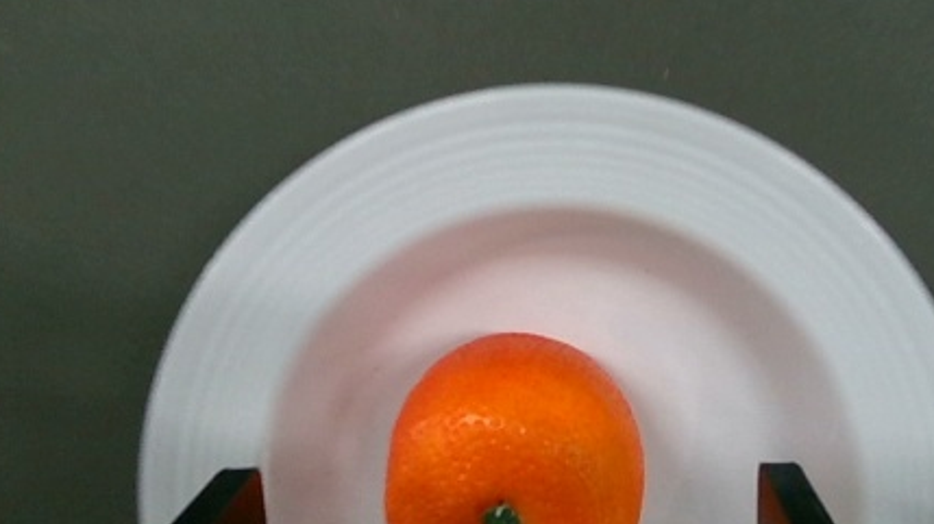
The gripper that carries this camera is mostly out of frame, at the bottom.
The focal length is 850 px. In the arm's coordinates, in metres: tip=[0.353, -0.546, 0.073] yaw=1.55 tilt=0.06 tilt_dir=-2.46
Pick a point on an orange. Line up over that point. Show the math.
Orange: at (514, 455)
Going straight down, the gripper lands at: (525, 477)
Error right in the picture ≈ -0.002 m
Error up in the picture ≈ 0.004 m
Picture right, in the arm's axes = (cos(yaw), sin(yaw)) = (cos(1.55), sin(1.55)) = (0.021, 1.000)
Picture up, in the arm's axes = (-sin(yaw), cos(yaw)) = (-1.000, 0.021)
Move = error right × picture right + error up × picture up = -0.002 × (0.021, 1.000) + 0.004 × (-1.000, 0.021) = (-0.004, -0.002) m
New position = tip + move = (0.353, -0.546) + (-0.004, -0.002) = (0.349, -0.548) m
Distance to move = √((-0.004)² + (-0.002)²) = 0.004 m
Lined up before the move (within 0.02 m)? 0.004 < 0.02, so yes
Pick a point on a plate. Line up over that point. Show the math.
Plate: at (621, 225)
Going straight down, the gripper lands at: (525, 477)
Error right in the picture ≈ 0.023 m
Error up in the picture ≈ 0.052 m
Picture right, in the arm's axes = (cos(yaw), sin(yaw)) = (cos(1.55), sin(1.55)) = (0.021, 1.000)
Picture up, in the arm's axes = (-sin(yaw), cos(yaw)) = (-1.000, 0.021)
Move = error right × picture right + error up × picture up = 0.023 × (0.021, 1.000) + 0.052 × (-1.000, 0.021) = (-0.052, 0.024) m
New position = tip + move = (0.353, -0.546) + (-0.052, 0.024) = (0.301, -0.522) m
Distance to move = √((-0.052)² + 0.024²) = 0.057 m
Lined up before the move (within 0.02 m)? 0.057 ≥ 0.02, so no
